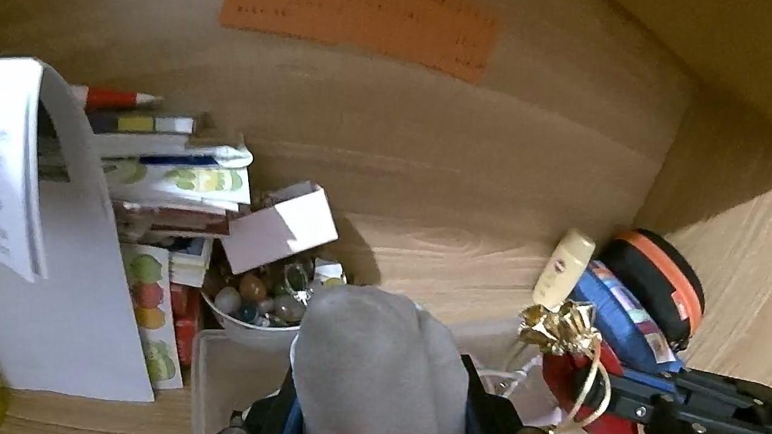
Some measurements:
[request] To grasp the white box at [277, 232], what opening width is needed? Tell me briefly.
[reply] The white box at [277, 232] is roughly 0.032 metres across.
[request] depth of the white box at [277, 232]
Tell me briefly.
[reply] The white box at [277, 232] has a depth from the camera of 0.221 metres.
